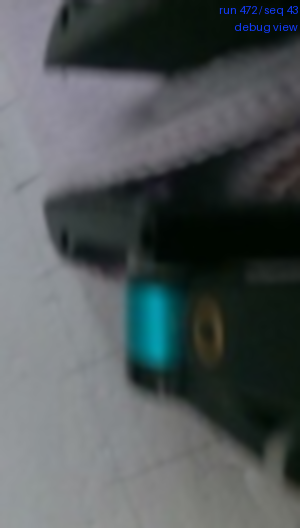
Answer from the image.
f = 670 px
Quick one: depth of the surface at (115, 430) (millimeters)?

116

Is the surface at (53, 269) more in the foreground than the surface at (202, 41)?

Nope.

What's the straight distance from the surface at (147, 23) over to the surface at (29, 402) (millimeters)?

73

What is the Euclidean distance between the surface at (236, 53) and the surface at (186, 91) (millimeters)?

14

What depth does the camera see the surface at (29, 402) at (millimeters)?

123

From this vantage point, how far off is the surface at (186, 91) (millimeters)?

105

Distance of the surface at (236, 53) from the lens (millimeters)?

93

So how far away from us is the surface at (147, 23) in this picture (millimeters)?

80

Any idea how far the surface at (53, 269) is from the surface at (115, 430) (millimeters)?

32

